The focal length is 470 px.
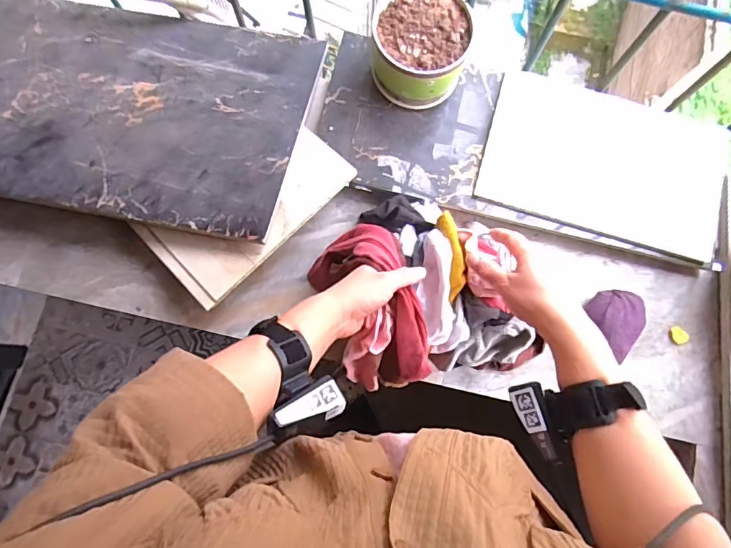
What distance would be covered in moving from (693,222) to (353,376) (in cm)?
53.4

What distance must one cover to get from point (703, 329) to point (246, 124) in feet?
2.296

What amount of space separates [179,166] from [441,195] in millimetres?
349

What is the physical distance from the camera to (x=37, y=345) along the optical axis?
133.3 centimetres

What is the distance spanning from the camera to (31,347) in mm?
1328

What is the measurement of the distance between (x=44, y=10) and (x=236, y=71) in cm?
33.1

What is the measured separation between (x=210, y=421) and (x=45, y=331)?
127.8 centimetres

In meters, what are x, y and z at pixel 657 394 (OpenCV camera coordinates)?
(0.403, 0.166, 0.629)

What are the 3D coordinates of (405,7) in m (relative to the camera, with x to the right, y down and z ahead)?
(0.052, -0.338, 0.588)

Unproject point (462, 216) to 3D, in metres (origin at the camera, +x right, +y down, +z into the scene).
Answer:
(0.136, -0.081, 0.646)

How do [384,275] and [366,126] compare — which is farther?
[366,126]

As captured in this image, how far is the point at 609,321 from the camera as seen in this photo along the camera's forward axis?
1.938 ft

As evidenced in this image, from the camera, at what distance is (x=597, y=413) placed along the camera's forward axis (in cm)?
36.3

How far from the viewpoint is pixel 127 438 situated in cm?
31.5

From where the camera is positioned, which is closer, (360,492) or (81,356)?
(360,492)

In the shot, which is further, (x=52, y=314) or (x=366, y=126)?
(x=52, y=314)

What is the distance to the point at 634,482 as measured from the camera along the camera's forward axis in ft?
1.110

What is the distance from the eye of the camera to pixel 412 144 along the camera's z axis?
0.658 m

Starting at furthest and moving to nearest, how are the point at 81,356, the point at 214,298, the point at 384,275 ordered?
the point at 81,356, the point at 214,298, the point at 384,275

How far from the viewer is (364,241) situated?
0.546 m

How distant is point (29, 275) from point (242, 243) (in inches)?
12.22

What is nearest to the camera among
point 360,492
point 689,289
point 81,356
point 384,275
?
point 360,492

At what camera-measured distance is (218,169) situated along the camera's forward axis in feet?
2.026
